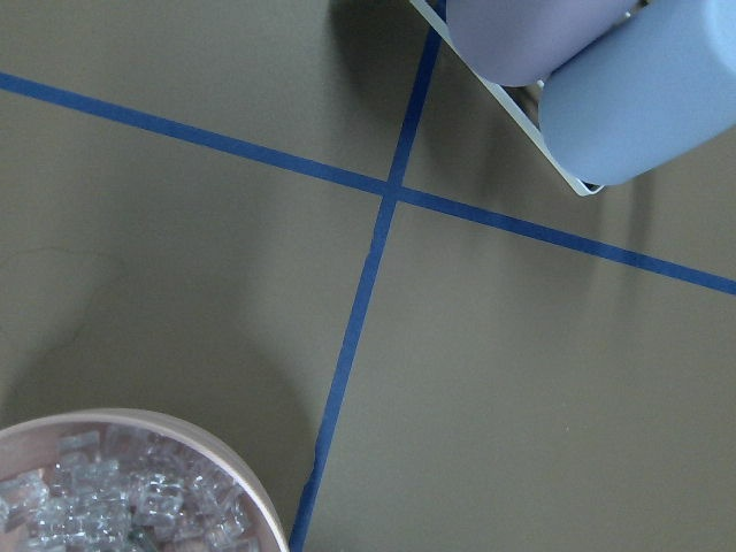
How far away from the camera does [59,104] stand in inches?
13.01

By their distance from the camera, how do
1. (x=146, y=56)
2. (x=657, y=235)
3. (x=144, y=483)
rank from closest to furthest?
(x=144, y=483), (x=146, y=56), (x=657, y=235)

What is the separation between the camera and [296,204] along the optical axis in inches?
13.61

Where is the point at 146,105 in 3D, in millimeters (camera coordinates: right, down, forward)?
(-140, -107, 335)

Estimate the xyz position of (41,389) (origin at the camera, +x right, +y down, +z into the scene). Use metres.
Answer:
(-0.208, 0.073, 0.337)

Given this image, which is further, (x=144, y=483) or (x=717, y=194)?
(x=717, y=194)

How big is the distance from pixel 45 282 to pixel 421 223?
0.796 ft

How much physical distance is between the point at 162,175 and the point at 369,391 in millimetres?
194

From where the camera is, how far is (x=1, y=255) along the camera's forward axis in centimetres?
33.2

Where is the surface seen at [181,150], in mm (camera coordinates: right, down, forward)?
(-120, -79, 338)

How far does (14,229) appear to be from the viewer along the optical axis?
332mm

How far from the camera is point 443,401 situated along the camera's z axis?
0.361 metres

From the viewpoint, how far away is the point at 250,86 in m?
0.340

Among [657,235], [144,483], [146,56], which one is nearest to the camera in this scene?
[144,483]

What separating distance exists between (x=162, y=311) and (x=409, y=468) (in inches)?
7.65

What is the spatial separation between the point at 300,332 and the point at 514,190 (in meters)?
0.172

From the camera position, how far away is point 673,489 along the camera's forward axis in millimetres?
379

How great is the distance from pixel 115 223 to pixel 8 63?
11.7cm

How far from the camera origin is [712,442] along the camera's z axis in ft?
1.247

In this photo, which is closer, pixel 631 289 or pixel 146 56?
pixel 146 56

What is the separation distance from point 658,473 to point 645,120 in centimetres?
26.1

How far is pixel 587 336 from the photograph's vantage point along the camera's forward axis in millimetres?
368

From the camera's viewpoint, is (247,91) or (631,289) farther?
(631,289)
